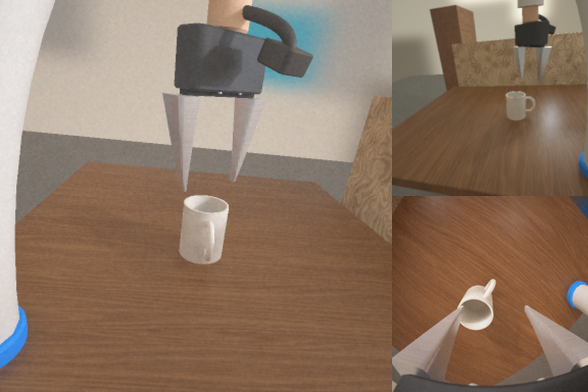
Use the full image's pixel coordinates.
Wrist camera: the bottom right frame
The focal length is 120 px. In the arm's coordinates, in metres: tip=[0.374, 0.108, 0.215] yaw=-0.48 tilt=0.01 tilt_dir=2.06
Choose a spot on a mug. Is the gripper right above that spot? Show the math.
Mug: at (477, 308)
Where the gripper would land: (492, 284)
Offset right in the image ~ -0.041 m
Offset up in the image ~ -0.064 m
Image right, in the arm's axes = (cos(yaw), sin(yaw)) = (cos(-0.48), sin(-0.48)) = (0.887, -0.462)
Image up, in the arm's axes = (-sin(yaw), cos(yaw)) = (0.462, 0.887)
Move = offset right * image right + offset up * image up = -0.041 * (0.887, -0.462) + (-0.064) * (0.462, 0.887) = (-0.066, -0.038) m
Target = tip + move = (0.374, 0.108) + (-0.066, -0.038) = (0.308, 0.070) m
Distance to move = sqrt((-0.066)**2 + (-0.038)**2) = 0.076 m
Lined up (within 0.02 m)? 0.076 >= 0.02, so no
